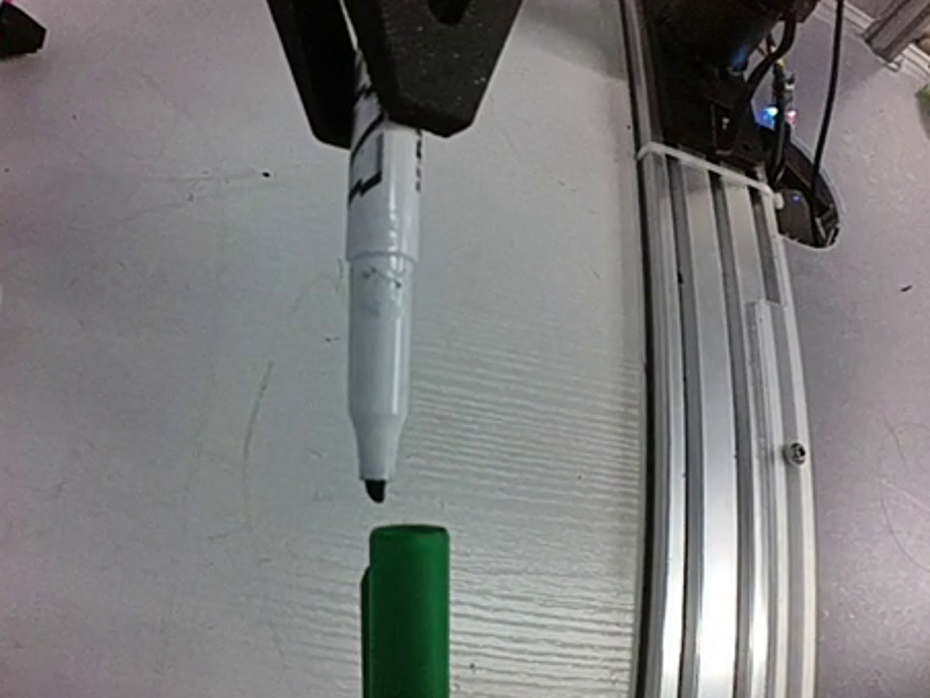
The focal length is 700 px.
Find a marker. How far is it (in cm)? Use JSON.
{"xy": [382, 288], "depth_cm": 9.0}
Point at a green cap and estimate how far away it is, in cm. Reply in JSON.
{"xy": [407, 657], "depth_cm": 8.6}
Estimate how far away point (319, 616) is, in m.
0.24
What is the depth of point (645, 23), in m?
0.42
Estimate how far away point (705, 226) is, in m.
0.36
